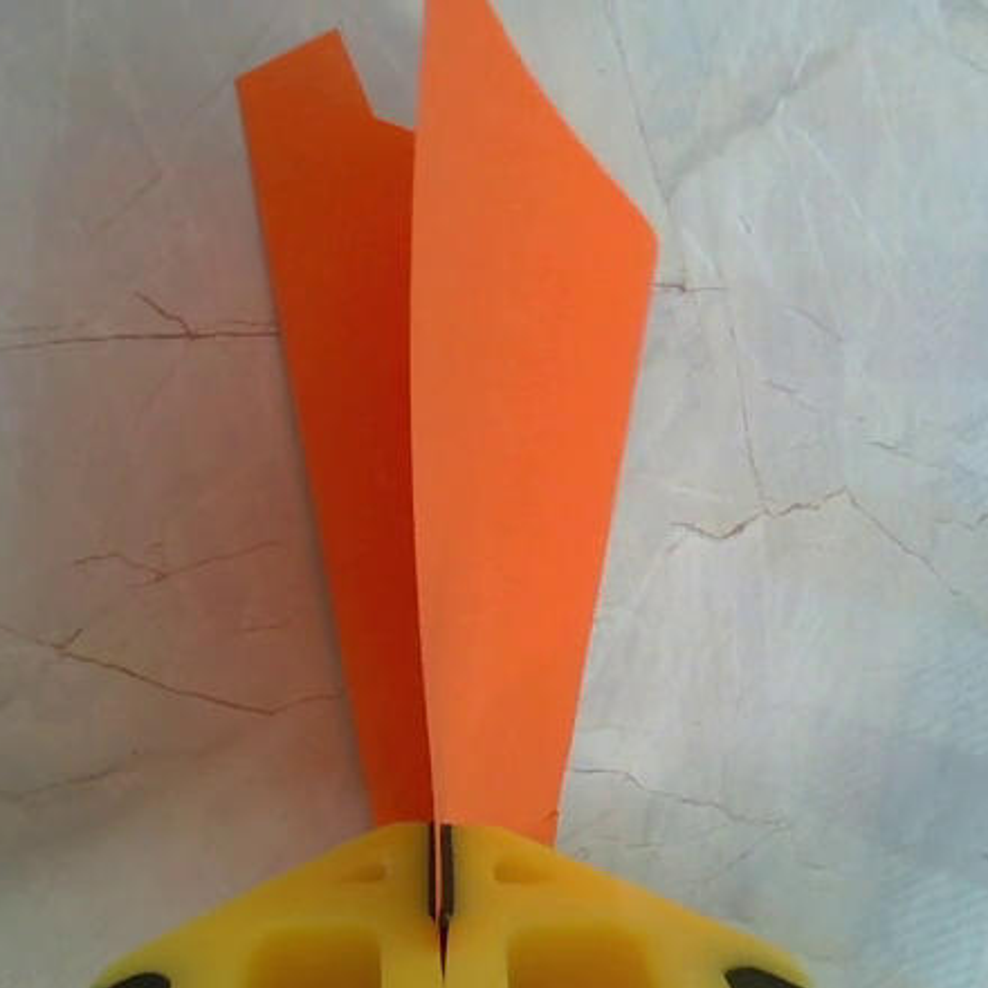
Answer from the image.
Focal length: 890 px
What left/right and up/down correction puts the paper at pixel (461, 302) dead ahead of the jaws? Reply in plain English. Roughly 0.3 centimeters right and 5.0 centimeters up.
Approach-axis distance from fingertips to the orange strip at pixel (531, 279), please. Reply in plain English. 5.8 centimeters or so.
is the orange strip at pixel (531, 279) on the gripper's right side yes
What advance is still needed to bring the fingertips level with the paper at pixel (461, 302)? Reply in plain English. Something like 5.0 centimeters.
